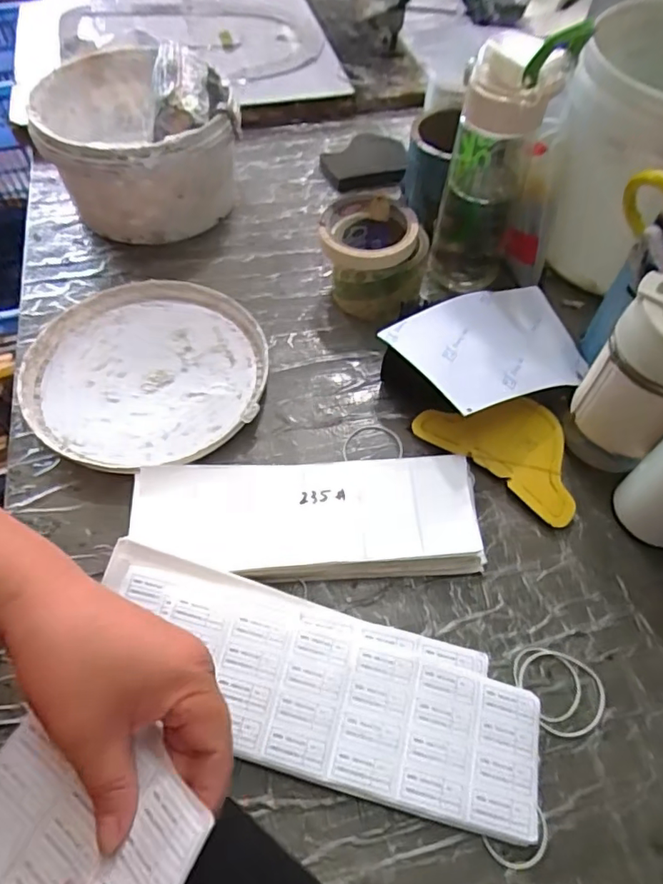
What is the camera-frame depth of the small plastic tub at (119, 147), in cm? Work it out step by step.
Opposite edges: (27, 125), (240, 125)
Real span across the view ≈ 23.9 cm
Span in pixels = 240 - 27 = 213 px
Focal length ≈ 550 px
Distance from the camera = focal length × real span / span in pixels = 550 × 23.9 / 213 = 61.7 cm
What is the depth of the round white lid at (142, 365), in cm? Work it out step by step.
Opposite edges: (16, 377), (267, 377)
Real span across the view ≈ 23.2 cm
Span in pixels = 267 - 16 = 251 px
Distance from the camera = focal length × real span / span in pixels = 550 × 23.2 / 251 = 50.8 cm
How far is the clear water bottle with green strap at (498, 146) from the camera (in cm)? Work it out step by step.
Opposite edges: (530, 35), (478, 290)
Real span across the view ≈ 24.0 cm
Span in pixels = √((530 - 478)² + (290 - 35)²) = 260 px
Distance from the camera = focal length × real span / span in pixels = 550 × 24.0 / 260 = 50.8 cm
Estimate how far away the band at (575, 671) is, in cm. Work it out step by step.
Opposite edges: (514, 684), (603, 684)
Real span across the view ≈ 6.0 cm
Span in pixels = 603 - 514 = 89 px
Distance from the camera = focal length × real span / span in pixels = 550 × 6.0 / 89 = 37.1 cm
